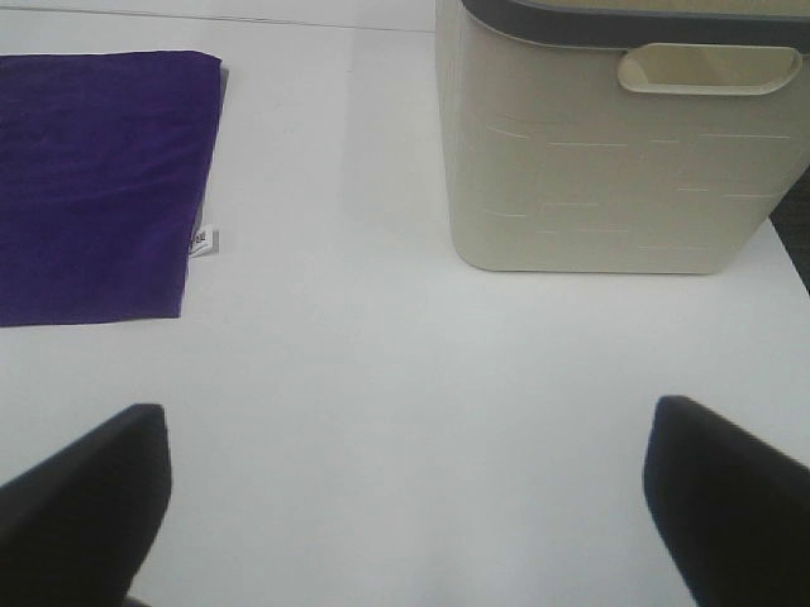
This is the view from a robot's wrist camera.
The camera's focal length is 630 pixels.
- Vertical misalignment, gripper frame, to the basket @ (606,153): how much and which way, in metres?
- That's 0.011 meters up, gripper frame.
